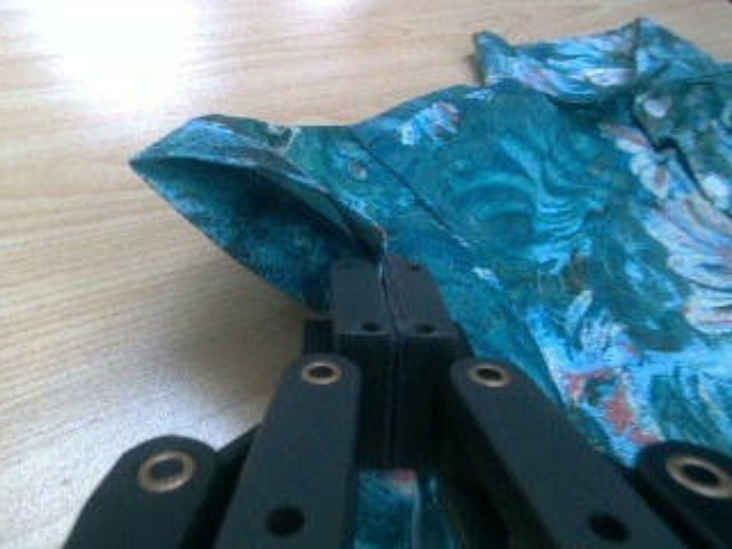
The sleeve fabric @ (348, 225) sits 11.7 cm from the camera.
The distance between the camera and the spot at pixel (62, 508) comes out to 11.4 cm.
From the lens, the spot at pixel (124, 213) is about 16.5 cm away.
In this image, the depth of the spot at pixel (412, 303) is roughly 9.3 cm.
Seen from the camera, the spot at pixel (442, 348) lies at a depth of 8.4 cm.
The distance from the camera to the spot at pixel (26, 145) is 16.9 cm.
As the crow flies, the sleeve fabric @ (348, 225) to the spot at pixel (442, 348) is 4.4 cm.
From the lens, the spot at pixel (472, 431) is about 6.6 cm away.
